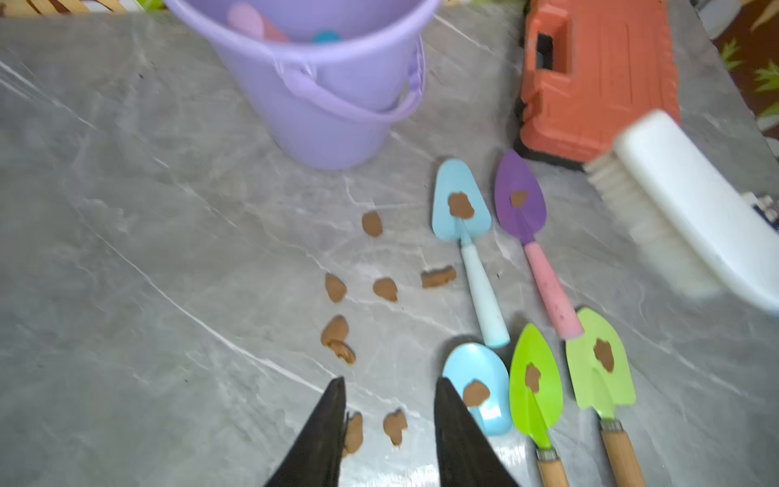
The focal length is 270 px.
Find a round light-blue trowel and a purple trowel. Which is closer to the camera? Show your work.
Round light-blue trowel: pixel (472, 363), depth ≈ 28.5 cm
Purple trowel: pixel (523, 223), depth ≈ 33.5 cm
Comparison: 28.5 < 33.5
Closer to the camera: round light-blue trowel
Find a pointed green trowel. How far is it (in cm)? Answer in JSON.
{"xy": [538, 409], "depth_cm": 28.5}
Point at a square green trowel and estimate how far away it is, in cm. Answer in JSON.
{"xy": [611, 387], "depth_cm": 29.6}
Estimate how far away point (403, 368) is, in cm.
28.7
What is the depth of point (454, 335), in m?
0.301
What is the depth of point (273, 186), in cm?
32.3
